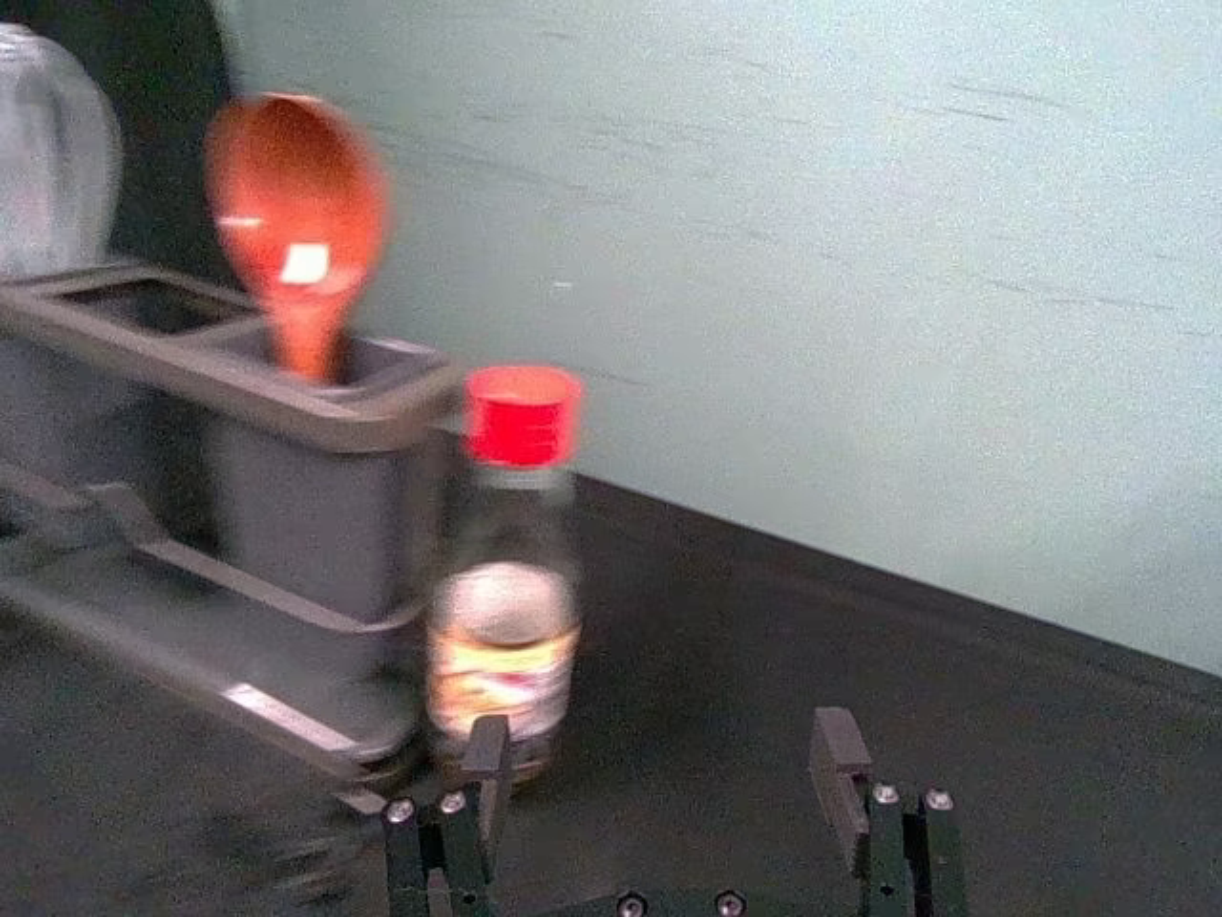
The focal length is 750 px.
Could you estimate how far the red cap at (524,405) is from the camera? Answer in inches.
Around 8.6 in.
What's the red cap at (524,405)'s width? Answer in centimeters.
That'd be about 3.2 cm.
